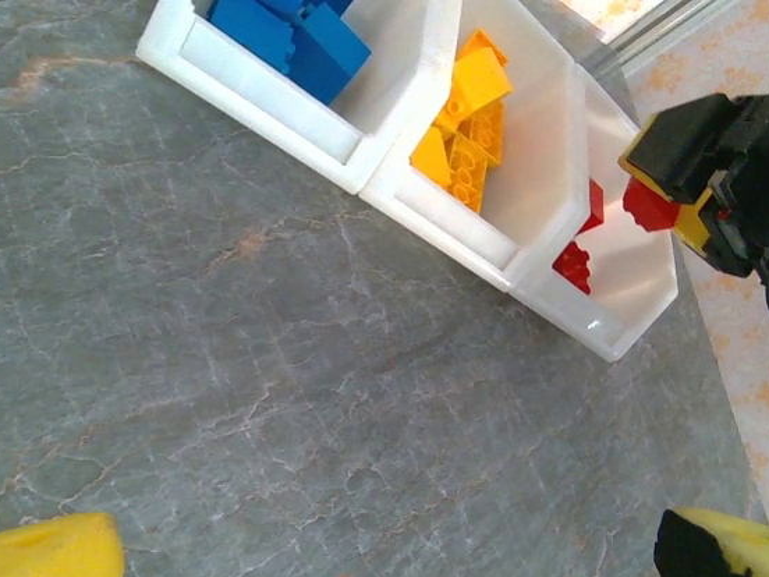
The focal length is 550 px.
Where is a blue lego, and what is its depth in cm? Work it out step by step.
Position in the image: (330, 55)
Endpoints: (295, 31), (353, 77)
Size in the image = √((353 − 295)² + (77 − 31)²) = 74 px
True size ≈ 3.8 cm
Depth = focal length × true size / size in the image = 550 × 3.8 / 74 = 28.2 cm
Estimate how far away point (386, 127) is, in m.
0.276
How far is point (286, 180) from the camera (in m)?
0.299
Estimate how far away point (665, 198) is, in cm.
33.5
